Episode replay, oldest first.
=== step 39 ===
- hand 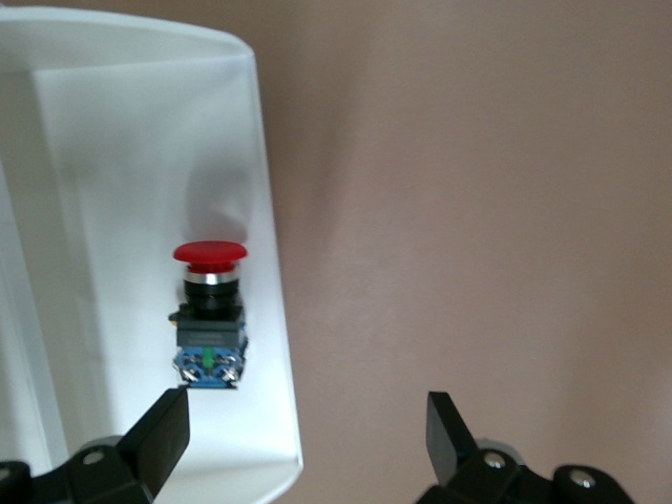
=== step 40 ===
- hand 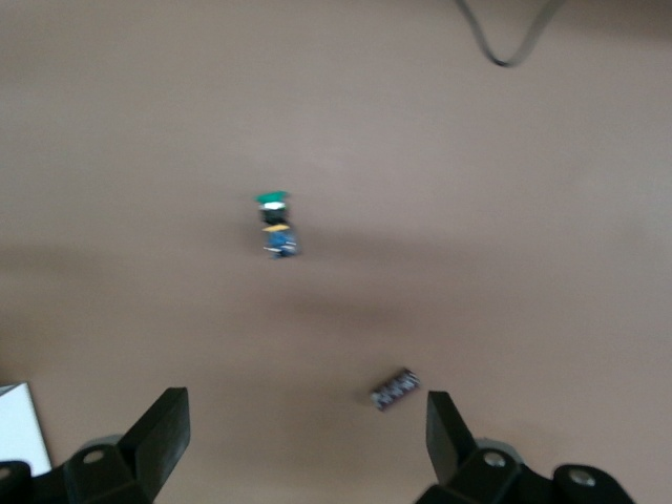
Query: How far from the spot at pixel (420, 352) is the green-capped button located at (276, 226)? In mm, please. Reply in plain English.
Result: As the crow flies, the green-capped button located at (276, 226) to the spot at pixel (420, 352) is 252 millimeters.
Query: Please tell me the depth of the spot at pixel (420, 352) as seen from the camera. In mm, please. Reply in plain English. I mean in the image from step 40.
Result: Looking through the camera, the spot at pixel (420, 352) is about 541 millimeters away.
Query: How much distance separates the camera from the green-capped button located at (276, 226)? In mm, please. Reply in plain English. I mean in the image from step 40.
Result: From the lens, the green-capped button located at (276, 226) is about 480 millimeters away.
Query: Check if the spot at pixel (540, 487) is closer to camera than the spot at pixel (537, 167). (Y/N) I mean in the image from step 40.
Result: Y
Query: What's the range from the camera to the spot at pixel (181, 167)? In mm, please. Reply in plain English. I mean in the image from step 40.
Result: Seen from the camera, the spot at pixel (181, 167) lies at a depth of 505 millimeters.
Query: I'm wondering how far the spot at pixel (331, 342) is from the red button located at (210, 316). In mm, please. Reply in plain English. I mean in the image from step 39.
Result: The direct distance between the red button located at (210, 316) and the spot at pixel (331, 342) works out to 204 millimeters.
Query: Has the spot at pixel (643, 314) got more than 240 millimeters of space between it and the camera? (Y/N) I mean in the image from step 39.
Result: Y
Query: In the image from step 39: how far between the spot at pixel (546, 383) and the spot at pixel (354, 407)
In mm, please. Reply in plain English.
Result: A straight line from the spot at pixel (546, 383) to the spot at pixel (354, 407) would be 204 millimeters long.
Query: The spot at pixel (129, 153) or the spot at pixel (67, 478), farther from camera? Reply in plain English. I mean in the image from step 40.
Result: Looking at the spot at pixel (129, 153) and the spot at pixel (67, 478), the one further back is the spot at pixel (129, 153).
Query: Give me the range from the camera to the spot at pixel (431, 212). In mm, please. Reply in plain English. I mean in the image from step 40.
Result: The spot at pixel (431, 212) has a depth from the camera of 512 millimeters.
